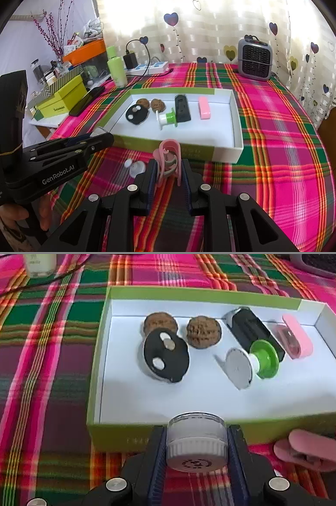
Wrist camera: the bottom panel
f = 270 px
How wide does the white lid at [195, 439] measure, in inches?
1.0in

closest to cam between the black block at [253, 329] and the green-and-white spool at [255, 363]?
The green-and-white spool

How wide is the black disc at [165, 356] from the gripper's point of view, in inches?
1.6in

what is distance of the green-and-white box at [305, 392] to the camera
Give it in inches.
8.8in

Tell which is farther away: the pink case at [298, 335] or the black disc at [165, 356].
The pink case

